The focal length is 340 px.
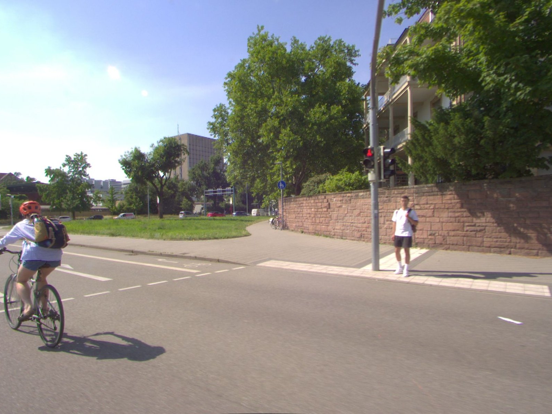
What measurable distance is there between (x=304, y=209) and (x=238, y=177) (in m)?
13.2

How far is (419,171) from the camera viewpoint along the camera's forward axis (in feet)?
42.6

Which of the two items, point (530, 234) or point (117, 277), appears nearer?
point (117, 277)

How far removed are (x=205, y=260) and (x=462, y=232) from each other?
890 centimetres

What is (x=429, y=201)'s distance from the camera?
12855 mm

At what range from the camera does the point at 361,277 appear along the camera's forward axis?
8.49 meters

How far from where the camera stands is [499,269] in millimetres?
8976

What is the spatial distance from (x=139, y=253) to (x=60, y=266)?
34.4ft

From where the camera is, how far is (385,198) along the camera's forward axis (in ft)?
47.5

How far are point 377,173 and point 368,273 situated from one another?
252 centimetres

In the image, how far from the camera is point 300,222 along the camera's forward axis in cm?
2114

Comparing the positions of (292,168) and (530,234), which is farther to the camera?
(292,168)

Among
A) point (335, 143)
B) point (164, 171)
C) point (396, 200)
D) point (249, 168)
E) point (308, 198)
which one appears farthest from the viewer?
point (164, 171)

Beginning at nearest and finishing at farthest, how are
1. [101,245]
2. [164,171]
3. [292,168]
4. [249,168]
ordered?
1. [101,245]
2. [292,168]
3. [249,168]
4. [164,171]

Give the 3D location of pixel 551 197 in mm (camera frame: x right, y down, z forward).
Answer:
(7980, -249, 10227)

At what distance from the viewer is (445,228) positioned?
40.7 feet

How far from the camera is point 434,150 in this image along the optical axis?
37.2 ft

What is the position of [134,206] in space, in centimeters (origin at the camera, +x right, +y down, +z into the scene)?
(-3261, -2, 7665)

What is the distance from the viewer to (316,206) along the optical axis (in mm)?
18921

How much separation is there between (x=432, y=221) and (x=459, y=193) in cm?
134

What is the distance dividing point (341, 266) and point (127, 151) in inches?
1652

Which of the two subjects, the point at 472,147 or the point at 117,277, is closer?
the point at 117,277

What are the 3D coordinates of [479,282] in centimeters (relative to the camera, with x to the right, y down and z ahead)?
(449, 162, 769)
